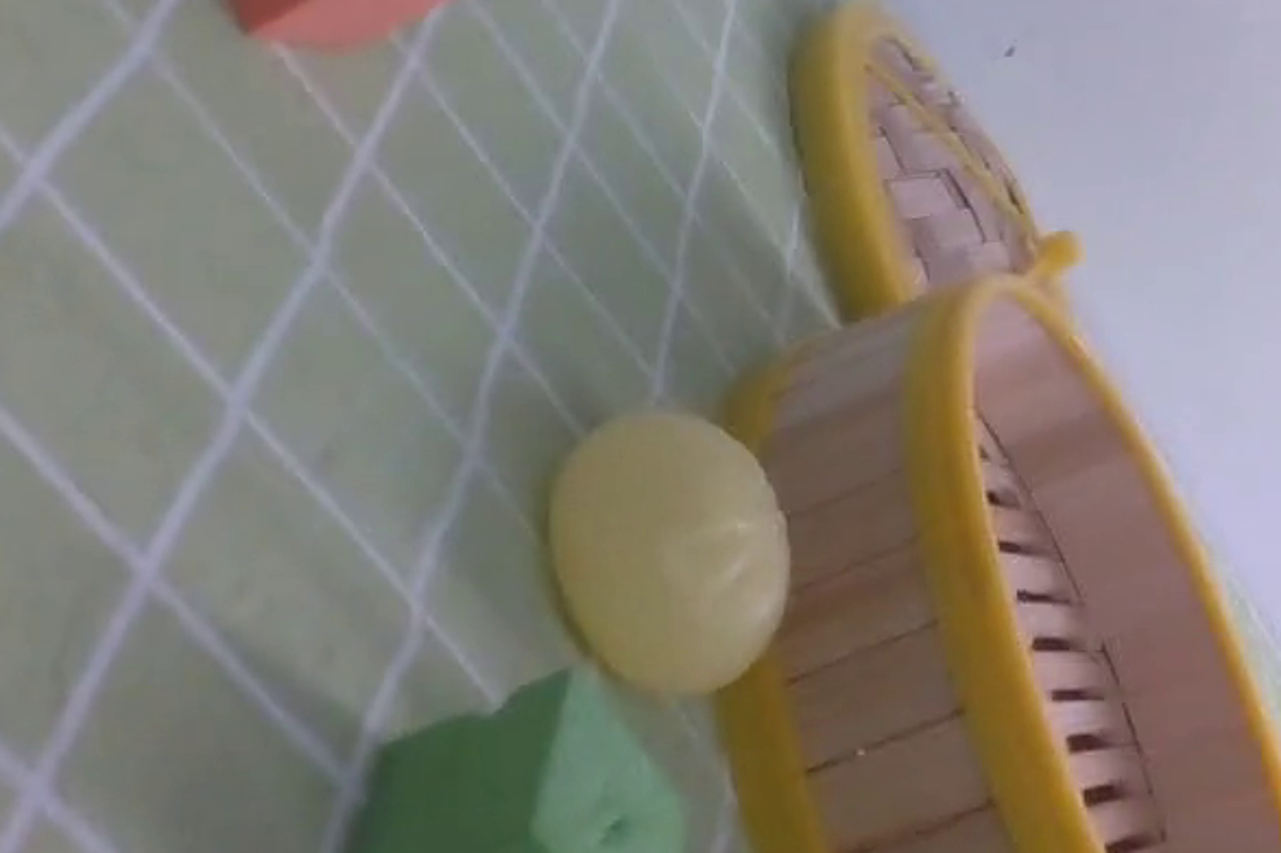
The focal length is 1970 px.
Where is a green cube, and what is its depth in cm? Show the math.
Position in the image: (518, 799)
Edges: (369, 782), (666, 782)
Size in pixels = 666 - 369 = 297 px
Physical size ~ 4.5 cm
Distance from the camera = focal length * physical size / size in pixels = 1970 * 4.5 / 297 = 29.8 cm
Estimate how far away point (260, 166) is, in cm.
34.1
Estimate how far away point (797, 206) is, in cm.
60.4
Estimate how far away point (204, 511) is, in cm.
29.0
